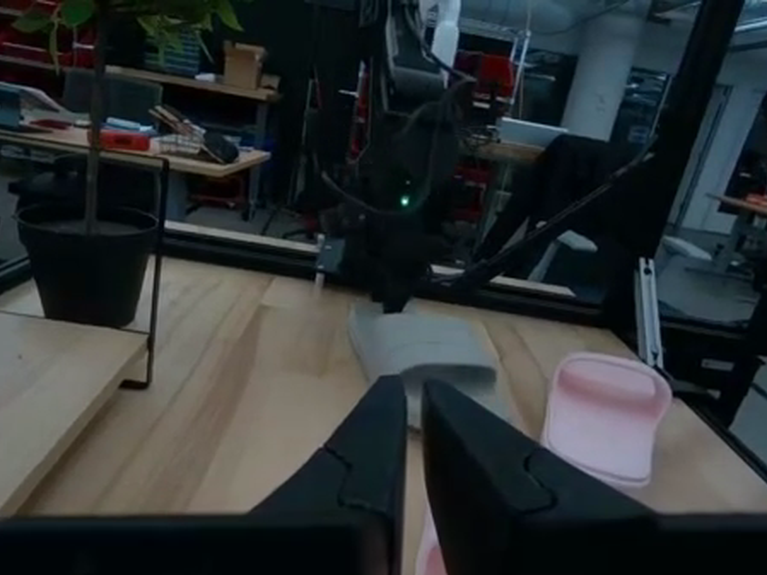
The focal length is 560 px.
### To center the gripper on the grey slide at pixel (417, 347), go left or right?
To reach the grey slide at pixel (417, 347), the hand has to go right.

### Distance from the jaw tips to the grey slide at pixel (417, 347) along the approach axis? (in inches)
The fingertips would come level with the grey slide at pixel (417, 347) after a forward move of 14.4 inches.

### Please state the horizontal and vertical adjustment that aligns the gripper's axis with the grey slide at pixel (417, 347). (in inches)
The alignment correction needed for the grey slide at pixel (417, 347) in the tool frame is 1.5 inches right and 5.7 inches down.

